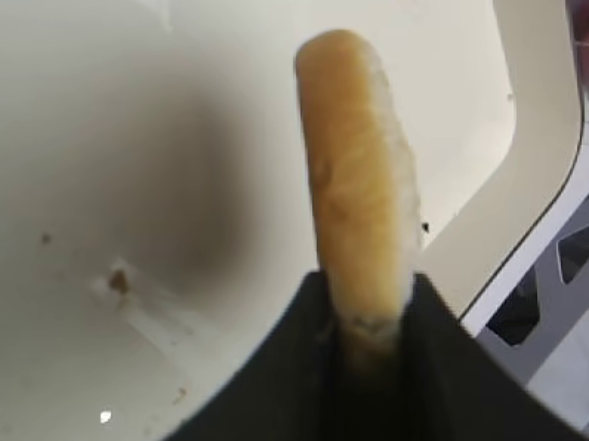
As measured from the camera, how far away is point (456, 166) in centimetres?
26.3

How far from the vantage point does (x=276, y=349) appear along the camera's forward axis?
0.303ft

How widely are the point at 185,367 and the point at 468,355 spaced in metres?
0.129

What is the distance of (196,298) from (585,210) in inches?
12.93

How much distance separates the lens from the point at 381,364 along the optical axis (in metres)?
0.102

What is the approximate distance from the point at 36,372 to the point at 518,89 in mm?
192

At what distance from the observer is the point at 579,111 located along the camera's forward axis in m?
0.263

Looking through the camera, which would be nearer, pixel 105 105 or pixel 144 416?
pixel 105 105

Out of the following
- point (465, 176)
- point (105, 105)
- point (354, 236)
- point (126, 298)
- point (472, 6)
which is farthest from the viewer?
point (465, 176)

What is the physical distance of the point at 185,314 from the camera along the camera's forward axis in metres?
0.199

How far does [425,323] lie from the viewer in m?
0.097

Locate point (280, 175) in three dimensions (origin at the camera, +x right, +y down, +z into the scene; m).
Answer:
(-0.004, -0.013, 0.205)

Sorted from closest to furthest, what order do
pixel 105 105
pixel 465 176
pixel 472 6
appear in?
pixel 105 105
pixel 472 6
pixel 465 176

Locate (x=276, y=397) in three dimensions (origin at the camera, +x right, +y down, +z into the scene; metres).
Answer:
(-0.002, 0.019, 0.081)

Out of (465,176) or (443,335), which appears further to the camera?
(465,176)

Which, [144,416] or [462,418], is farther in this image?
[144,416]

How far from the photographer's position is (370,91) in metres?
0.109

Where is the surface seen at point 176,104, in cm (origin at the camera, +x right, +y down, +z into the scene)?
(-2.8, -2.8, 17.6)

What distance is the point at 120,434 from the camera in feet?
0.649

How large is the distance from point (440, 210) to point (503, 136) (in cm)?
4.3

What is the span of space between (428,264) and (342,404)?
6.39 inches

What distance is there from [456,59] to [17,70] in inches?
5.77

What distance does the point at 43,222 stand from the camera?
0.541 ft
